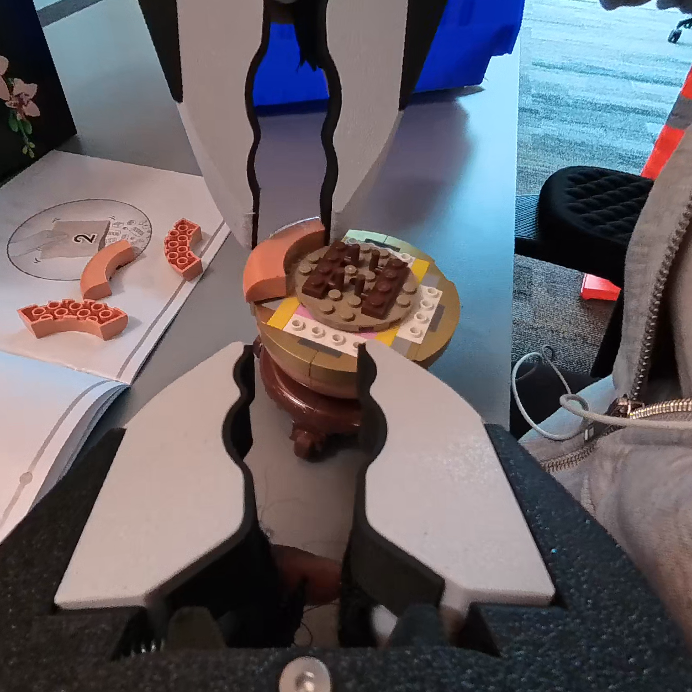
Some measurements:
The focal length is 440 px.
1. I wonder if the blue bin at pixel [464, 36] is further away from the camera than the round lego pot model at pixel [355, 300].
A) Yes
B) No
A
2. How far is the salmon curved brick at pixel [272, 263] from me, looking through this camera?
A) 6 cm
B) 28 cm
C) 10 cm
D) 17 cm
D
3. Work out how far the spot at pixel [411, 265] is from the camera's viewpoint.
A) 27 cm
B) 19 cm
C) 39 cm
B
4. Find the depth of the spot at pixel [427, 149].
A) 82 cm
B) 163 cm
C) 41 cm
C
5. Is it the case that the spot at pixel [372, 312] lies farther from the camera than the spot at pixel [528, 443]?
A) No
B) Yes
A
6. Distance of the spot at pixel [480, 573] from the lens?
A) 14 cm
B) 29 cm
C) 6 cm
C
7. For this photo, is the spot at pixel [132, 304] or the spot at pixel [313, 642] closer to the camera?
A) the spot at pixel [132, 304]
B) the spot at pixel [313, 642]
B
